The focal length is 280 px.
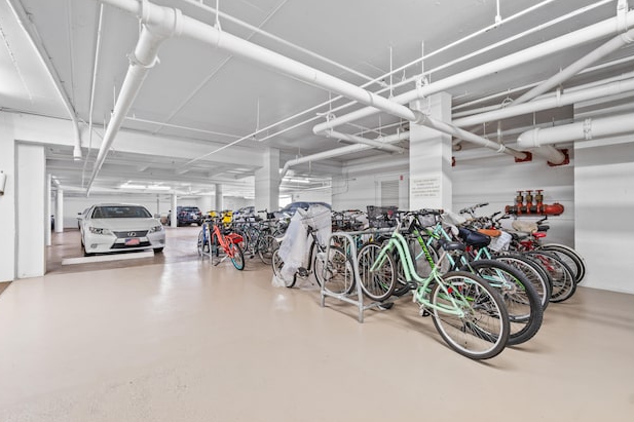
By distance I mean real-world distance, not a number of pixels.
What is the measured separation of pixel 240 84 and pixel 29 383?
138 inches

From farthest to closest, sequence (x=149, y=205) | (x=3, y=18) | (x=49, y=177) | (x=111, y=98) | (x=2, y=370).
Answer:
(x=149, y=205), (x=49, y=177), (x=111, y=98), (x=3, y=18), (x=2, y=370)

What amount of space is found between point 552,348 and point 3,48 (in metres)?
5.65

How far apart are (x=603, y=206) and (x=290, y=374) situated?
4644 mm

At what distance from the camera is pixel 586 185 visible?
3.90m

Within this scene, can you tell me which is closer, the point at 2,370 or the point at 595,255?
the point at 2,370

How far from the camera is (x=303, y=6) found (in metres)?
2.30

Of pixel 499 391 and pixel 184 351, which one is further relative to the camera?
pixel 184 351

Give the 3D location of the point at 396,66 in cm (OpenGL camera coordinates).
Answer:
(92, 168, -323)

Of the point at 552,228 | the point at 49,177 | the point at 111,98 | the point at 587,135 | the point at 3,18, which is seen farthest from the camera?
the point at 49,177

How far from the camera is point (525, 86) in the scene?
369 centimetres

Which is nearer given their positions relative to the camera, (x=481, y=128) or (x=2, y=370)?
(x=2, y=370)

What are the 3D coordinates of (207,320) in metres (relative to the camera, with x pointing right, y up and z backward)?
(-1.04, -1.04, -2.64)

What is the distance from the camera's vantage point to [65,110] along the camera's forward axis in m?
4.49

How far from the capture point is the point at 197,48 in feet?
9.51

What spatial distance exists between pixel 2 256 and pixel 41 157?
1.66 metres

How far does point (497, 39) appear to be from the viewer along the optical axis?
2796 millimetres

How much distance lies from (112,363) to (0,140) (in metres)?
4.70

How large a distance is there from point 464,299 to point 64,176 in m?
14.0

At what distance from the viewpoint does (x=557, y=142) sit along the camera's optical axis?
356 centimetres

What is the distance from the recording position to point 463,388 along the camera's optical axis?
1.64m

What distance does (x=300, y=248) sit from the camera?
351cm

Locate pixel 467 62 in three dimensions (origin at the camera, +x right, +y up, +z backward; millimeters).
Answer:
(1711, 1701, -3187)
